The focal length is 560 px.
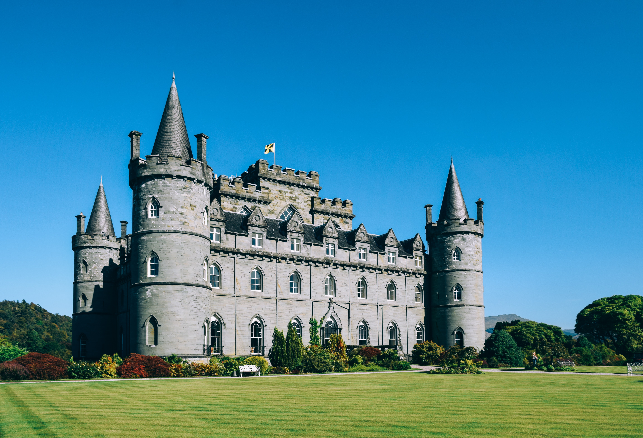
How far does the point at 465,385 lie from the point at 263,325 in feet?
67.4

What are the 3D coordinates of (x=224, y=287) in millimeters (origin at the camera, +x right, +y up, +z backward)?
(-6715, -4748, -38750)

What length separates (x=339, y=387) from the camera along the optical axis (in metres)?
21.0

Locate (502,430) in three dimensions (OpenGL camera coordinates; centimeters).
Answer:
(356, -416, -1106)

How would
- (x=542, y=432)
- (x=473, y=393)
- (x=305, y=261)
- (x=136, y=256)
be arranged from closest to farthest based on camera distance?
(x=542, y=432) → (x=473, y=393) → (x=136, y=256) → (x=305, y=261)

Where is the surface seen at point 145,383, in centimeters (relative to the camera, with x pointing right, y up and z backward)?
(-755, -704, -2412)

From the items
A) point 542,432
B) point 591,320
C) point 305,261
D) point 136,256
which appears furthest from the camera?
point 591,320

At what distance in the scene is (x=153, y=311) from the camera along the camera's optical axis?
112 ft

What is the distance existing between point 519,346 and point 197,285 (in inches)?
1356

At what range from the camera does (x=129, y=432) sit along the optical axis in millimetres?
10867

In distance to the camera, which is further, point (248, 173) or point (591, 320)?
point (591, 320)

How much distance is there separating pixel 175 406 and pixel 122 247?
1287 inches

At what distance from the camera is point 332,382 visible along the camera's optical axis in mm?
23781

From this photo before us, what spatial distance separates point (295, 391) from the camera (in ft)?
62.2

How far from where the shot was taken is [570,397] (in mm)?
17312

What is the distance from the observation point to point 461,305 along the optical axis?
48.6m

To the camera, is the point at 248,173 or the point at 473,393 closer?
the point at 473,393

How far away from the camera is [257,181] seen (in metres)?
47.6

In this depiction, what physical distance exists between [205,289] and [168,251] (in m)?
3.56

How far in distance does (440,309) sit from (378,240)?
26.6 feet

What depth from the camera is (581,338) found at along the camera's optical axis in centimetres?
5634

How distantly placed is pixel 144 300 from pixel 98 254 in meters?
12.3
